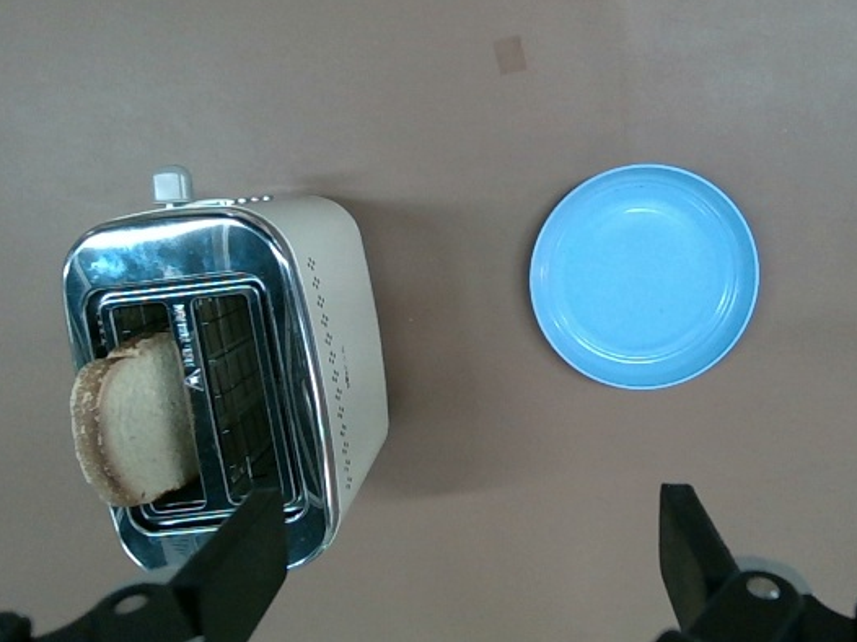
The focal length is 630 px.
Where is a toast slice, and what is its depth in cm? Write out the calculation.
Position in the image: (129, 403)
Endpoints: (117, 348), (147, 503)
Apparent size = √((147 − 117)² + (503 − 348)²) = 158 px
Actual size ≈ 9.7 cm
Distance = focal length × actual size ÷ apparent size = 630 × 9.7 ÷ 158 = 38.7 cm
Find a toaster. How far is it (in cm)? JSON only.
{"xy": [256, 284], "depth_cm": 38.9}
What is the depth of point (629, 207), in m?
0.55
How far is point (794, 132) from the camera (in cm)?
55.2
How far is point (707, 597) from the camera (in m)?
0.11
